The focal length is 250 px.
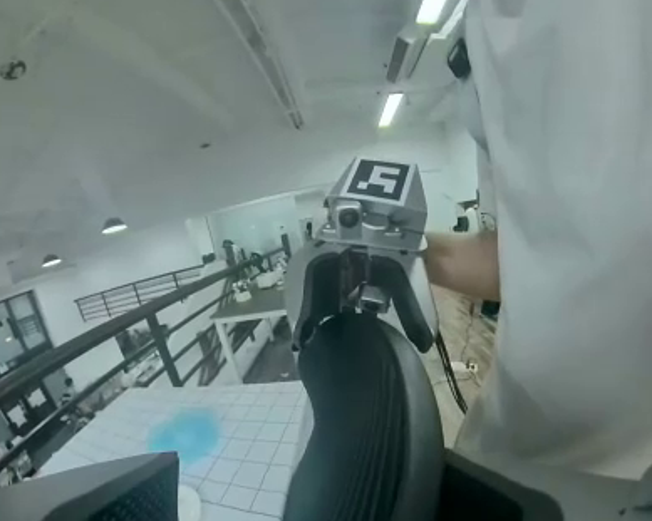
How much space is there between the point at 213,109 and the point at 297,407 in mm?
4498

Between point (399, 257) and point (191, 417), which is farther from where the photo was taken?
point (191, 417)

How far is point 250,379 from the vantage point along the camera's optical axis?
2.056 m

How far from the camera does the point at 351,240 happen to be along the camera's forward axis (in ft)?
0.818

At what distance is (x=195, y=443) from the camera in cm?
48.0

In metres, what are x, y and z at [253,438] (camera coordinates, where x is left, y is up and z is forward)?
(0.173, -0.429, 0.500)

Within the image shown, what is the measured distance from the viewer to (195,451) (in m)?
0.451

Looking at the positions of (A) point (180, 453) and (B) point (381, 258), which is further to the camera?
(A) point (180, 453)

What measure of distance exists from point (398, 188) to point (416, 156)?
18.207ft

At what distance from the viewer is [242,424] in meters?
0.551

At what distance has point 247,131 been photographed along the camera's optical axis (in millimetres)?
4992

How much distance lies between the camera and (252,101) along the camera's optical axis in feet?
12.537

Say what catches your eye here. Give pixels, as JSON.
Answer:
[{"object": "backrest", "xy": [344, 513]}]

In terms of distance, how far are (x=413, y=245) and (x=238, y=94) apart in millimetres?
4357

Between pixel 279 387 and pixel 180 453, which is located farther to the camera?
pixel 279 387

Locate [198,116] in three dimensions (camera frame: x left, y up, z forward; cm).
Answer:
(193.4, 239.3, 366.9)

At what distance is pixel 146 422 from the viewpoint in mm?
557

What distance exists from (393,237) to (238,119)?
5.039 m
